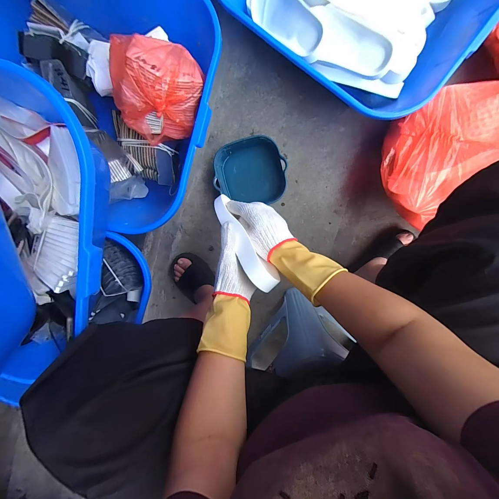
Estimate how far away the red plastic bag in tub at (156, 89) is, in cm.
50.5
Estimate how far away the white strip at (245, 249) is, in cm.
48.2
